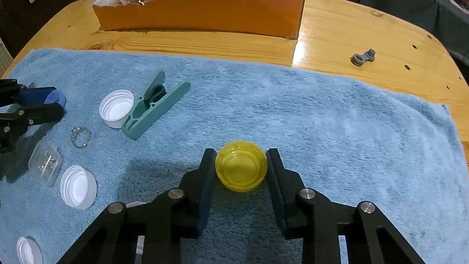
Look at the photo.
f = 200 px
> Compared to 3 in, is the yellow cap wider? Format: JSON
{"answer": false}
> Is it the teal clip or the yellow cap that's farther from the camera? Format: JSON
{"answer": "teal clip"}
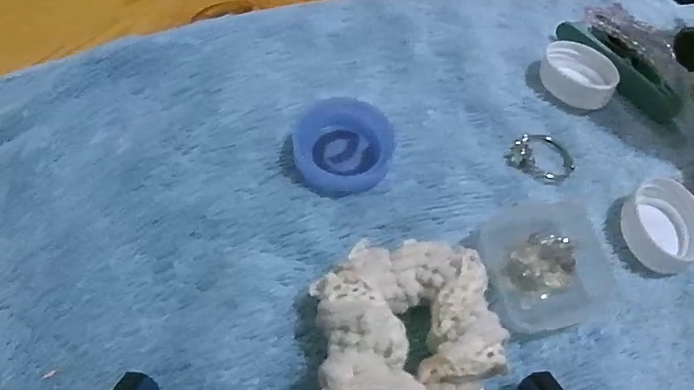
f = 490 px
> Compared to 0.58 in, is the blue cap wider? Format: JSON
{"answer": true}
